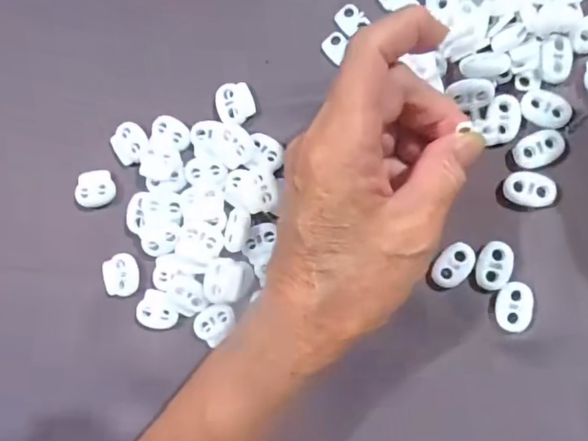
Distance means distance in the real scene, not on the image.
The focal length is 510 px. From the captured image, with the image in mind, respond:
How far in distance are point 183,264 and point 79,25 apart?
0.40 meters

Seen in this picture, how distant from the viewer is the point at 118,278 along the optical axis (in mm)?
263

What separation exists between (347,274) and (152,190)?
128 millimetres

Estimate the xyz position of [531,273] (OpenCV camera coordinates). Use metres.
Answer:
(0.110, 0.025, 0.234)

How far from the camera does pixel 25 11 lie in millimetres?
477

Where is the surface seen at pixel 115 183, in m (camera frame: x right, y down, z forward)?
(-0.096, -0.020, 0.273)

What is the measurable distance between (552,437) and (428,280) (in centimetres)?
8.9

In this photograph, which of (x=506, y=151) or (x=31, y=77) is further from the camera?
(x=31, y=77)

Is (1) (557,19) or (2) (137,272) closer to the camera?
(1) (557,19)

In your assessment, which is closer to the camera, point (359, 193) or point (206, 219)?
point (359, 193)

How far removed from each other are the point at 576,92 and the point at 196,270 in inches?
7.84

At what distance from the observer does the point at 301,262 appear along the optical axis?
0.613 ft

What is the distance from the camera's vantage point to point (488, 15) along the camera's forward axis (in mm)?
232

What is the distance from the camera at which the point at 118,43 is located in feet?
1.87

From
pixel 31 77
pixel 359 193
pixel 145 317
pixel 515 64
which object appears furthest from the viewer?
pixel 31 77

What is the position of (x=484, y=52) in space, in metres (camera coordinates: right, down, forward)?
(0.088, -0.078, 0.234)

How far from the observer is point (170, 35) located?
0.63 metres

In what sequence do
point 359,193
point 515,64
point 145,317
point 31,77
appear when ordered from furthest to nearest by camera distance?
point 31,77, point 145,317, point 515,64, point 359,193

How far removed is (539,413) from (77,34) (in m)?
0.53

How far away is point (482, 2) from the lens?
23.1 centimetres

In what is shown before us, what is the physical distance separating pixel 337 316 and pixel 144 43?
519 mm

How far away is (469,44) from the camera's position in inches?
9.22

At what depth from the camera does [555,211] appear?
0.763 ft
